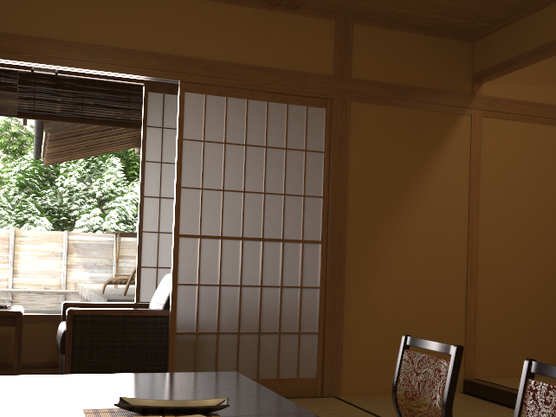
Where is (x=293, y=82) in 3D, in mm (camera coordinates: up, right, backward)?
(802, 100, -4946)

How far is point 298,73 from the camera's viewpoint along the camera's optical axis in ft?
16.3

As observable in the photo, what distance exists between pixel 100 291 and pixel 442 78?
17.3 feet

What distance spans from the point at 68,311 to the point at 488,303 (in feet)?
9.24

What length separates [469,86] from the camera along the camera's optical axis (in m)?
5.36

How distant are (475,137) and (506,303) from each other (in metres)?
1.19

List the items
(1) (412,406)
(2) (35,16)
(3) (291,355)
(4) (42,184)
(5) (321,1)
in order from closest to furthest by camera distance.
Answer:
(1) (412,406) → (2) (35,16) → (5) (321,1) → (3) (291,355) → (4) (42,184)

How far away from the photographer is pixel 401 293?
5.10m

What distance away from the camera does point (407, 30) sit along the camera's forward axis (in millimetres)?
5232

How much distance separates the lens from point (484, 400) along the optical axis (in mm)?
4902

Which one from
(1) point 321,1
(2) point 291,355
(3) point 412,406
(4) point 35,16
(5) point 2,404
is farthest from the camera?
(2) point 291,355

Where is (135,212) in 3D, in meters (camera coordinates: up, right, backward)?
(-0.10, -3.29, -18.06)

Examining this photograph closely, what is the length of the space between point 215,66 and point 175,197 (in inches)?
33.4

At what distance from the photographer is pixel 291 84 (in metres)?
4.94

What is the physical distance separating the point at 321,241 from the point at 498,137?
1533 mm

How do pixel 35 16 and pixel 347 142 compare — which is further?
pixel 347 142

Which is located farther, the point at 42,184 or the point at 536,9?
the point at 42,184

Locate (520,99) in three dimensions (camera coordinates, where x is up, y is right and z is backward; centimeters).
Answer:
(79, 175, -548)

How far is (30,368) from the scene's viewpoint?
591 cm

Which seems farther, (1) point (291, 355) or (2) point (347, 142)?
(1) point (291, 355)

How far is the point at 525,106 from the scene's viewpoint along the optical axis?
5471 mm

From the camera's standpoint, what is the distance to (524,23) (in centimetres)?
482

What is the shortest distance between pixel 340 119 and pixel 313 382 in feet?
5.64
